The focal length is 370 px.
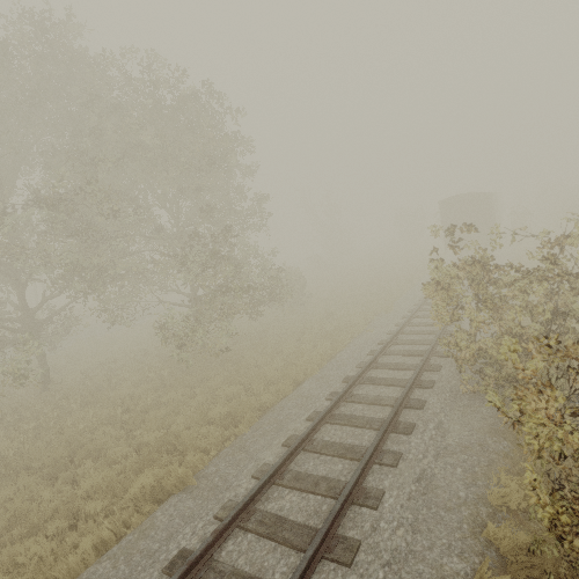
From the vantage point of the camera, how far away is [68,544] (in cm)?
718

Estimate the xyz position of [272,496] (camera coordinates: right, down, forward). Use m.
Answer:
(-0.28, 3.59, 6.75)

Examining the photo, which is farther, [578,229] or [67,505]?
[67,505]

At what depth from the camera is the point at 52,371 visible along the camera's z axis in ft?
63.6

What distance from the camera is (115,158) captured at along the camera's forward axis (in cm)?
1210

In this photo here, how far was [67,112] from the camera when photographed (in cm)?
1479

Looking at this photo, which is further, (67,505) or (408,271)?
(408,271)

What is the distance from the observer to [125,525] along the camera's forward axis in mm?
7786

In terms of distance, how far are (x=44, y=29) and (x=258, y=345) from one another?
14.2m

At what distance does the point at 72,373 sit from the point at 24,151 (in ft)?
32.4

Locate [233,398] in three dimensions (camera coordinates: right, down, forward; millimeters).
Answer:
(-1814, 3547, 12485)

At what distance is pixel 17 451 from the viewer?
11.2m

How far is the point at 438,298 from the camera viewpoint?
27.5 ft

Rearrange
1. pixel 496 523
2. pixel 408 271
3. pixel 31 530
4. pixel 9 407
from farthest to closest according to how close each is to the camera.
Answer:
pixel 408 271
pixel 9 407
pixel 31 530
pixel 496 523

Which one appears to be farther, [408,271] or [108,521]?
[408,271]

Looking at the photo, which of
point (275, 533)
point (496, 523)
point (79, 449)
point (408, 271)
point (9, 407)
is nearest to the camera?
point (496, 523)

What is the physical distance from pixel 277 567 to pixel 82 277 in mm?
12420

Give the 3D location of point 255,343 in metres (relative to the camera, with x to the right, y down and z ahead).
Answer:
(-1.54, 2.44, 17.39)

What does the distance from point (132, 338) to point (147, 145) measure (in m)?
13.7

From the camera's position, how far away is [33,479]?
367 inches

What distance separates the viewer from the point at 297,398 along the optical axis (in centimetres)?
1066

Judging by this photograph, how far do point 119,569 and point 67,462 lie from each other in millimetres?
5350
